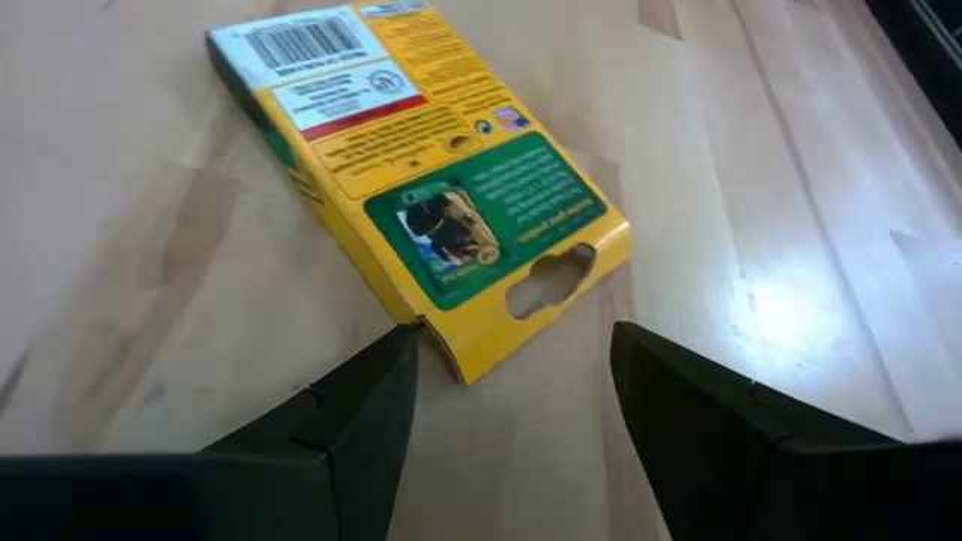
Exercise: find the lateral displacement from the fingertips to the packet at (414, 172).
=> The lateral shift required before the jaws line up with the packet at (414, 172) is 2.7 cm left.
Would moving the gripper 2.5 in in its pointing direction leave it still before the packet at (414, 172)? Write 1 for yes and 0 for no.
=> 0
